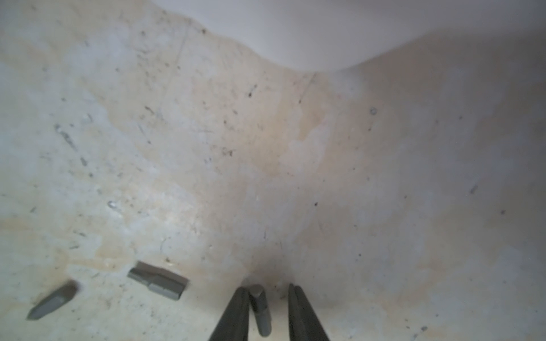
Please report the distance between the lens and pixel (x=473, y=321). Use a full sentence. Measured from the camera, pixel (x=473, y=321) is 0.107 m away.
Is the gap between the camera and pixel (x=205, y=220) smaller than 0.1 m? Yes
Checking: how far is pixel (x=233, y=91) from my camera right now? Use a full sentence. Along the camera's viewing axis, pixel (x=233, y=91) is 0.074 m out.
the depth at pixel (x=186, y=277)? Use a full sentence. Pixel (x=186, y=277) is at a depth of 0.091 m.
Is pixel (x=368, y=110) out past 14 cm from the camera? No
